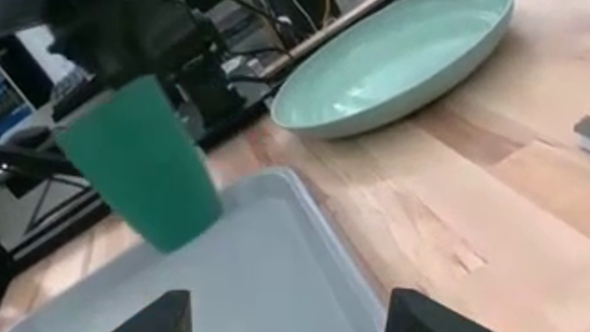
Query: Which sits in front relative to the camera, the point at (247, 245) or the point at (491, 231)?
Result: The point at (491, 231)
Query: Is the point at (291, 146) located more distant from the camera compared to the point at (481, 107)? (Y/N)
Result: Y
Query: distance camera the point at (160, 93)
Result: Approximately 0.434 m
